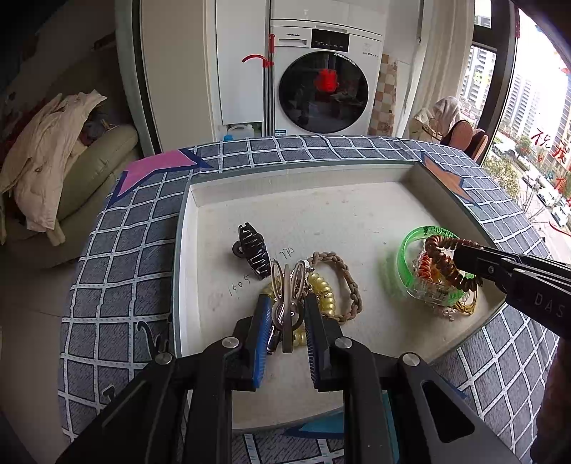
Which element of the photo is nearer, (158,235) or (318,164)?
(158,235)

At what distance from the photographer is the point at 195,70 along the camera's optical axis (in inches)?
22.80

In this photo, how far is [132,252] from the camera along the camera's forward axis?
0.184 metres

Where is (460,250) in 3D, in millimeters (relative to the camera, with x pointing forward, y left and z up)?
(127, -129, -4)

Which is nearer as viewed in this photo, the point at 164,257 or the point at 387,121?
the point at 164,257

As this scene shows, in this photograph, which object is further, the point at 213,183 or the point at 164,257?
the point at 213,183

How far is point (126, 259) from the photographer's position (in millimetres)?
179

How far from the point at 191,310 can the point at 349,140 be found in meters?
0.351

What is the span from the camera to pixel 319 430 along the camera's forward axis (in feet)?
0.324

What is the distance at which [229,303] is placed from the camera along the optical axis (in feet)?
0.502

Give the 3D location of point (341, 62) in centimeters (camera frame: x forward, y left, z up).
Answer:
(81.8, -27.5, 93.0)

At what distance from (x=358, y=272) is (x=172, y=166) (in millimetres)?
292

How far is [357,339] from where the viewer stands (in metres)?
0.137

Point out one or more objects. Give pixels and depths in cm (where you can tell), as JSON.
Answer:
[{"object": "pink star", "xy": [153, 168], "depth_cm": 28.4}, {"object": "yellow coil tie", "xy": [323, 289]}, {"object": "braided tan bracelet", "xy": [346, 278]}, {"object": "shallow cream tray", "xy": [321, 200], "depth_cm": 22.9}, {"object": "washing machine", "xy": [323, 75], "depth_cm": 87.2}]

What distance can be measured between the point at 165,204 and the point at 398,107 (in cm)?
150.5

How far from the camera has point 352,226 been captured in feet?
0.678

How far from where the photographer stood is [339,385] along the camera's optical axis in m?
0.066

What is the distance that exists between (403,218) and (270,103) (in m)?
0.918
